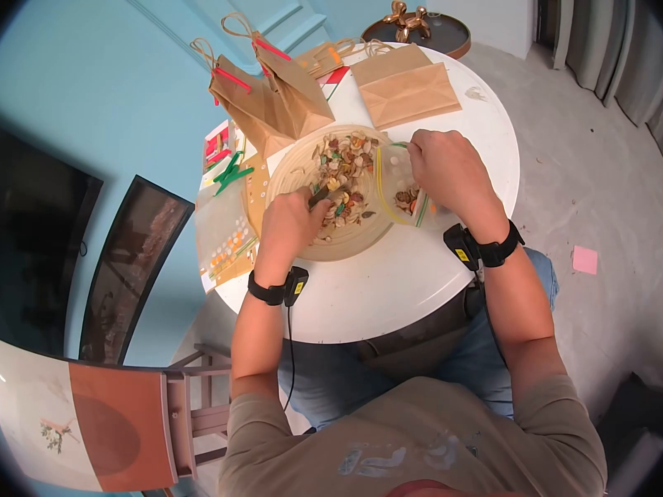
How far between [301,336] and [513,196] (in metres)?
0.481

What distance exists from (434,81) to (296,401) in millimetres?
791

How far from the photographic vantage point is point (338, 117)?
1.886 ft

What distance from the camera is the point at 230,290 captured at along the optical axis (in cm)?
56.8

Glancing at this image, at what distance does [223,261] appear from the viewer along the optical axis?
1.947 ft

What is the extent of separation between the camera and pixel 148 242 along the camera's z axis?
1004 mm

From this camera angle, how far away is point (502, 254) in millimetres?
249

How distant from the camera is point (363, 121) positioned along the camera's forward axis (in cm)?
53.7

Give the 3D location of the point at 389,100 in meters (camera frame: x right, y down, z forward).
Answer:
(0.128, -0.327, 0.485)

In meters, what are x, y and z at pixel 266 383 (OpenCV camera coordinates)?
(-0.112, 0.233, 0.384)

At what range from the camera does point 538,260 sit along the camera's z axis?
34.0 centimetres

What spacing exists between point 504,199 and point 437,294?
21.2 centimetres

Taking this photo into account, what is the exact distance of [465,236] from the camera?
294mm

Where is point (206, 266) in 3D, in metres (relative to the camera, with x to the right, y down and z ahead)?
(-0.332, 0.048, 0.620)

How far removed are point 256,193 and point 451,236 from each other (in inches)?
19.29

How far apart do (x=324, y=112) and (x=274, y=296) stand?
45.4 centimetres

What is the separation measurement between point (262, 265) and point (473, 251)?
0.303 m

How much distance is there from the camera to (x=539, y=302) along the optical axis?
0.803 feet
